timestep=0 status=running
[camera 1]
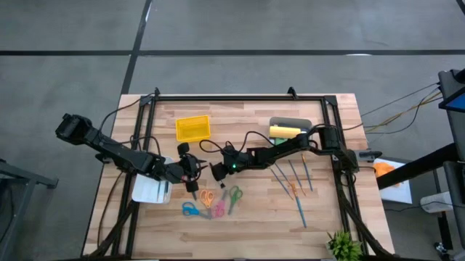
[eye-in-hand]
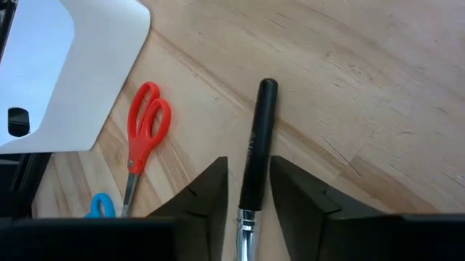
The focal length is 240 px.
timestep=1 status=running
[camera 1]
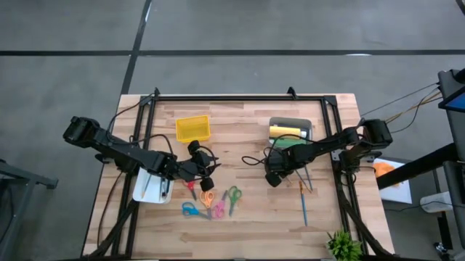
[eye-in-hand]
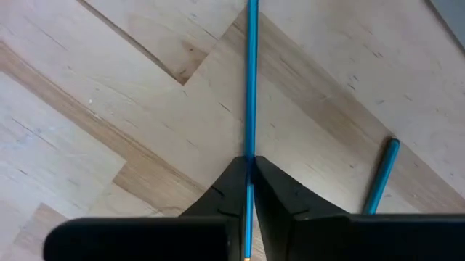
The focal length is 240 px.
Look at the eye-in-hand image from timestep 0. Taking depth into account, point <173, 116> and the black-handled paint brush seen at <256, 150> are 9 centimeters apart.
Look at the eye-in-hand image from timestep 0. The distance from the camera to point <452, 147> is 8 centimeters.
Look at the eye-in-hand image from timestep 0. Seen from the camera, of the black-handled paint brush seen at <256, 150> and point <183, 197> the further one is the black-handled paint brush seen at <256, 150>.
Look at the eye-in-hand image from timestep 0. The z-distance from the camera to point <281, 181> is 10 centimeters.
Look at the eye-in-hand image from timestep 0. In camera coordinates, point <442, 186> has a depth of 8 centimeters.
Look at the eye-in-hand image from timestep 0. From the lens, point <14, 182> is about 40 centimeters away.
